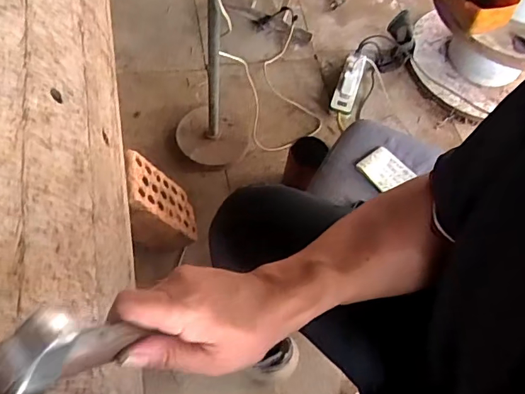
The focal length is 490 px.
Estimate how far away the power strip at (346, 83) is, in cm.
120.9
